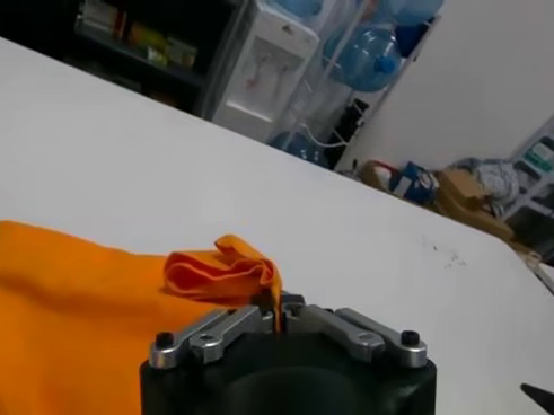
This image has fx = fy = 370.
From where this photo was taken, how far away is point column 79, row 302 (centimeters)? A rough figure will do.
about 27 centimeters
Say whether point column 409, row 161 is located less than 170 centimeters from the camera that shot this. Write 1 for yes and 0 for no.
0
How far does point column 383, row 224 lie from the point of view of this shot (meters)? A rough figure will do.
about 0.68 meters
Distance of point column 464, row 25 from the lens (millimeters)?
about 2032 millimeters
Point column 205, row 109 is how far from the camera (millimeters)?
about 1809 millimeters
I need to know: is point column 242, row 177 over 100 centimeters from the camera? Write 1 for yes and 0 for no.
0
